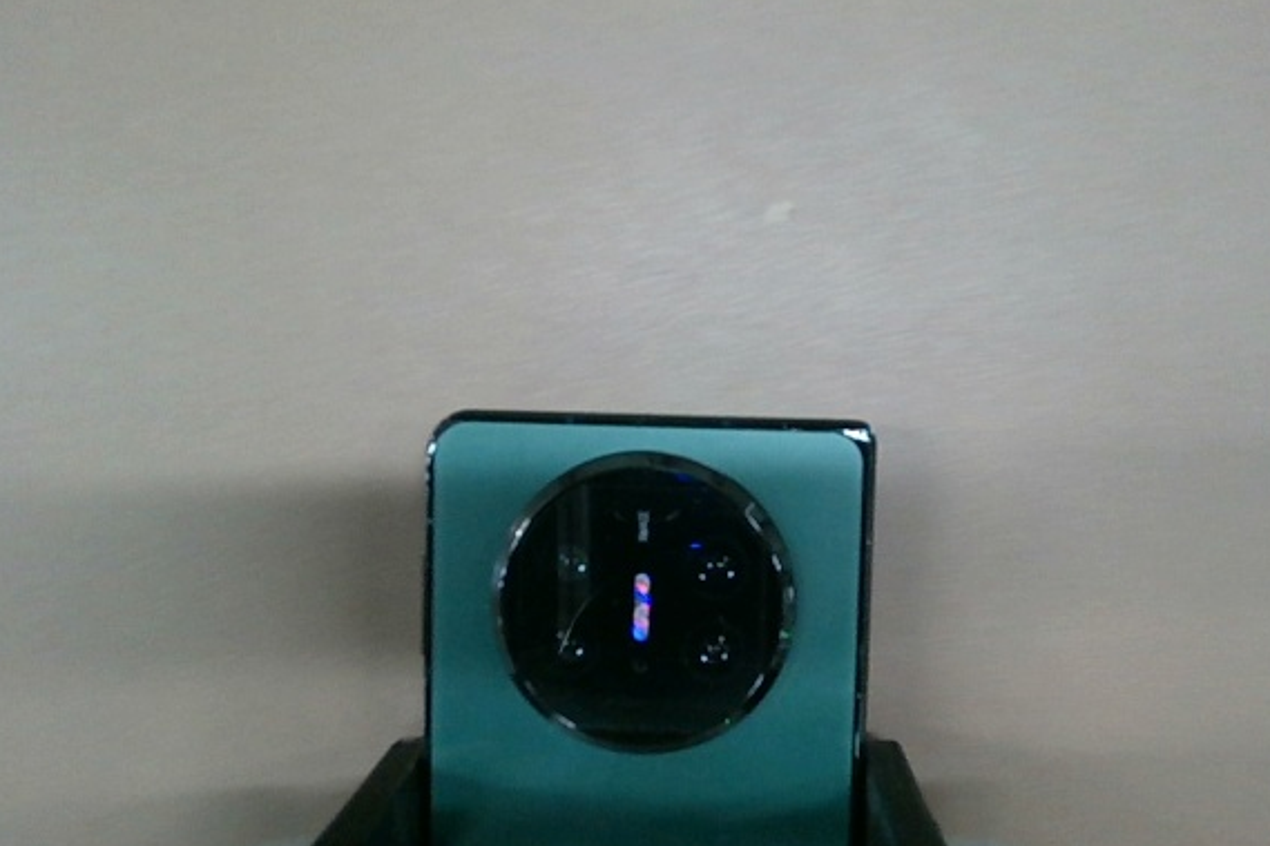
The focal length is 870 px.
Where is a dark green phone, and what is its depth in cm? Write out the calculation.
Position in the image: (643, 628)
Opposite edges: (427, 692), (862, 700)
Apparent size = √((862 − 427)² + (700 − 692)²) = 435 px
Physical size ≈ 6.8 cm
Depth = focal length × physical size ÷ apparent size = 870 × 6.8 ÷ 435 = 13.6 cm
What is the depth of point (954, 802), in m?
0.154
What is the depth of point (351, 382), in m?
0.145
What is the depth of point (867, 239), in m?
0.149
